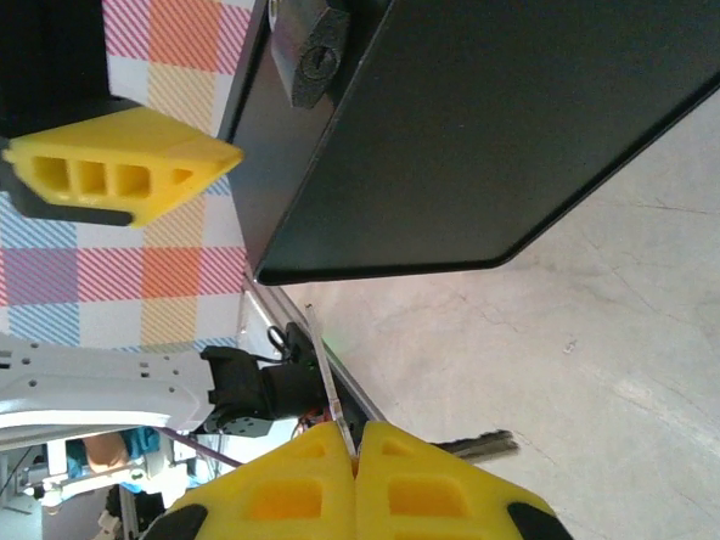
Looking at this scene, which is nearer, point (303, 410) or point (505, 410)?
point (505, 410)

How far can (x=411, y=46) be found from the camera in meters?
0.135

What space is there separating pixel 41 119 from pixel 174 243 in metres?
0.602

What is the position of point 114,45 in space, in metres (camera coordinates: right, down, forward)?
(-0.305, -0.280, 0.583)

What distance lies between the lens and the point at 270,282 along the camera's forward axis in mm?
237

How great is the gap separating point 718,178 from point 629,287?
6.3 cm

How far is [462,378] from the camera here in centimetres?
35.6

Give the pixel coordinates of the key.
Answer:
(474,444)

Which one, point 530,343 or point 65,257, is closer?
point 530,343

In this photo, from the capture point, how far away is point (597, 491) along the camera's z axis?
0.870ft

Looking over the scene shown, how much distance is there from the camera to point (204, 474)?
1.360m

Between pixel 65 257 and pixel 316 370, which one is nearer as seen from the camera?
pixel 316 370

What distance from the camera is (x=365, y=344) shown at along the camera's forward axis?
18.69 inches

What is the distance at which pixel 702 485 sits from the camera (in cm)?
22.1

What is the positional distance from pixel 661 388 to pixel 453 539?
0.225 metres

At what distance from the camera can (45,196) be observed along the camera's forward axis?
14.3 cm

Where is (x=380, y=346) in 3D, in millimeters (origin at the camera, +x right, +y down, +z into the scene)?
(19, 71, 450)

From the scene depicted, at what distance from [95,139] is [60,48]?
0.047 metres
